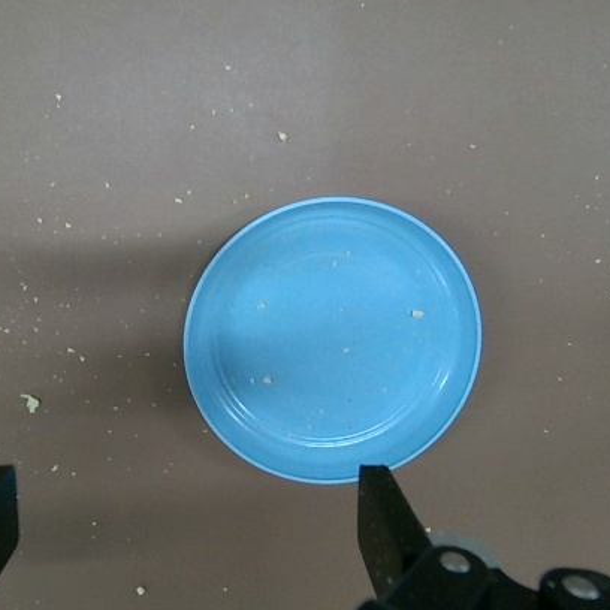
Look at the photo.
Can I get the width of the blue plate? -> 7.8in
